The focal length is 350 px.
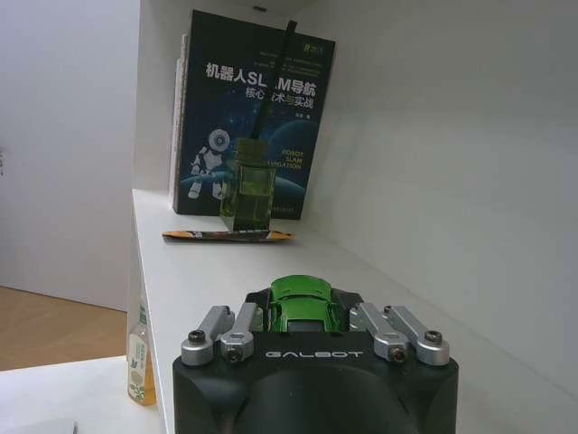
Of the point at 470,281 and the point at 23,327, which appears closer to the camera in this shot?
the point at 470,281

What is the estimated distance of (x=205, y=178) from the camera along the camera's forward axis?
19.25 inches

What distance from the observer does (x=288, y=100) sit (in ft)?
1.593

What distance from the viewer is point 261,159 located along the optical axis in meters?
0.447

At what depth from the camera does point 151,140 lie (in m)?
0.598

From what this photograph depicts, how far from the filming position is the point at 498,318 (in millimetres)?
262

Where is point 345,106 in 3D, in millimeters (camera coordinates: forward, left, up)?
(451, -77, 144)

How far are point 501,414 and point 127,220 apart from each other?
2010mm

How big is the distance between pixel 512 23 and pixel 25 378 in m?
0.825

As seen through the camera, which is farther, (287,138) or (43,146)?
(43,146)

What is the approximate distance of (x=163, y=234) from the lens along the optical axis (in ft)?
1.268

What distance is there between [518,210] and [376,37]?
0.256 m

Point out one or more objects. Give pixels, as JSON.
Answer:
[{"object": "green toy car", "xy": [306, 306]}]

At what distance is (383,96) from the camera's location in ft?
1.264

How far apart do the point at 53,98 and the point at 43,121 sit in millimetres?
139

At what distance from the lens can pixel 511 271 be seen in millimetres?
254

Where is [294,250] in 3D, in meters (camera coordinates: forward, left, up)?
(0.418, -0.012, -0.036)

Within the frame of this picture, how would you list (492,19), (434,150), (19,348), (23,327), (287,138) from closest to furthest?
(492,19), (434,150), (287,138), (19,348), (23,327)
